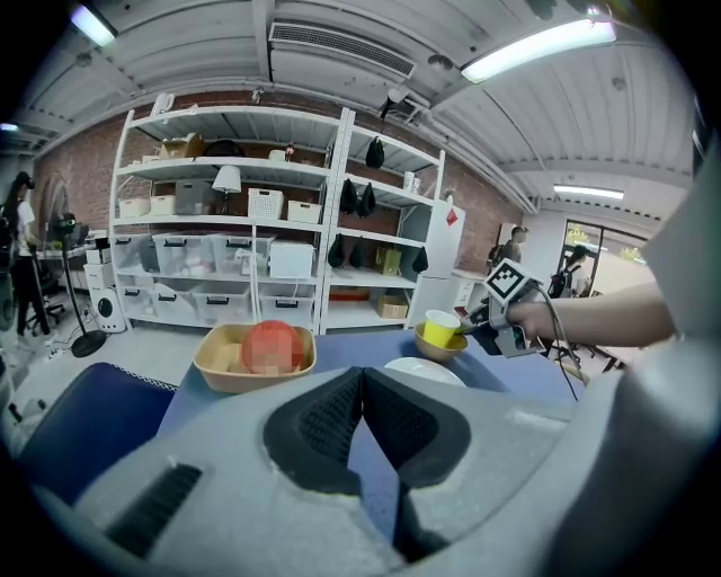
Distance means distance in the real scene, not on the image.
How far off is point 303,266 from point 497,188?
3966 millimetres

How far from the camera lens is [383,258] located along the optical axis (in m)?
1.840

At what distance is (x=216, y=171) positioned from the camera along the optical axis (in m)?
1.002

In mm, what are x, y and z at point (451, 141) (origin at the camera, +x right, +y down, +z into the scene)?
(1227, -1938, 1717)

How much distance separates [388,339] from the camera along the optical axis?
369 mm

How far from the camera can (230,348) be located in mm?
237

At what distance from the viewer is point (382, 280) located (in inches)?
65.09

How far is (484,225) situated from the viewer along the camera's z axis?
2782mm

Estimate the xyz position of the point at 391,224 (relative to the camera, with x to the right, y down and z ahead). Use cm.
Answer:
(40.6, -77.9, 210.2)

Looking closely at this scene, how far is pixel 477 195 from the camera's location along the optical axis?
2.493 m

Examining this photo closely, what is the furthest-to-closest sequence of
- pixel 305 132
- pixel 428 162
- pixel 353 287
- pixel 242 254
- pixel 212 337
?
pixel 353 287 → pixel 428 162 → pixel 305 132 → pixel 242 254 → pixel 212 337

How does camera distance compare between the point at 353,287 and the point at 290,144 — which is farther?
the point at 353,287

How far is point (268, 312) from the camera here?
122.9 centimetres

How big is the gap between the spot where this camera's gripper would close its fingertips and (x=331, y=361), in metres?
0.192

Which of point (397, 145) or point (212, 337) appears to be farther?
point (397, 145)

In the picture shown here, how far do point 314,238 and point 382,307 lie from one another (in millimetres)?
1010

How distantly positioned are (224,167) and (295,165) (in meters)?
0.518

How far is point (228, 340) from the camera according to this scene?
0.795 ft

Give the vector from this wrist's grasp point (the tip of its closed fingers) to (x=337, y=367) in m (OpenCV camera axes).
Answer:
(-0.045, 0.083, 0.153)

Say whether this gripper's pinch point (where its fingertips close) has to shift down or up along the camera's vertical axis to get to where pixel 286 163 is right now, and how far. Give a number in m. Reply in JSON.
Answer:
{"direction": "up", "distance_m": 0.907}

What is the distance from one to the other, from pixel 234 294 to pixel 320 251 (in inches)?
28.95

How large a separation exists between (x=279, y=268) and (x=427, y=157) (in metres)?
1.621

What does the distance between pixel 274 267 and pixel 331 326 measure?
0.731 meters

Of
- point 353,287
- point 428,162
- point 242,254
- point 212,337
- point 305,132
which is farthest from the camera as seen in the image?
point 353,287

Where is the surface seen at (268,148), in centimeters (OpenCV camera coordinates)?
(-93.9, -141.3, 134.4)

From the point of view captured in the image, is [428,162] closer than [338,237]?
No

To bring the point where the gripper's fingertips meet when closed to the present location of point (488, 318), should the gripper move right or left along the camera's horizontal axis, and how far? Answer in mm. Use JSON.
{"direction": "right", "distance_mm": 224}
